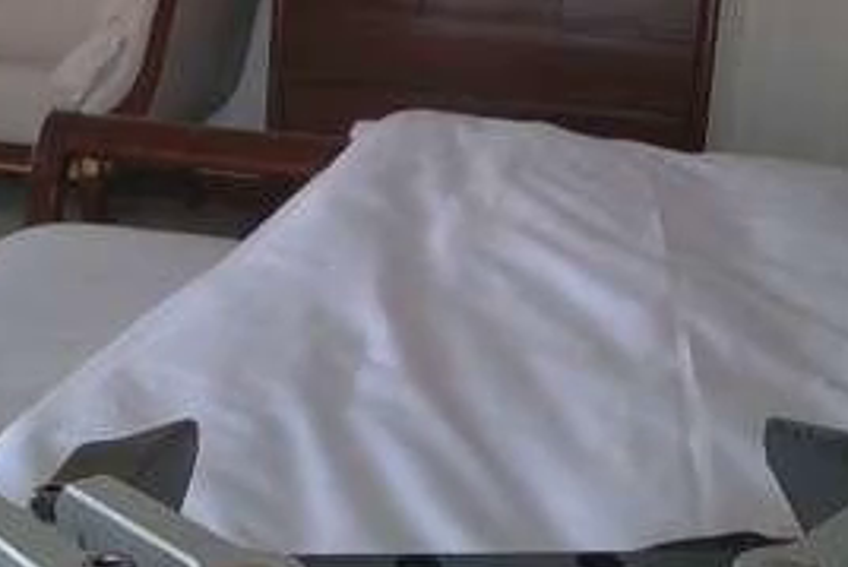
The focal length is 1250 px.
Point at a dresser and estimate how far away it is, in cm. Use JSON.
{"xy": [583, 33], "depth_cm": 319.7}
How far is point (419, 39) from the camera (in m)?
3.26
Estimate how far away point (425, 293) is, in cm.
96.2
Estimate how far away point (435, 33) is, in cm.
325.5
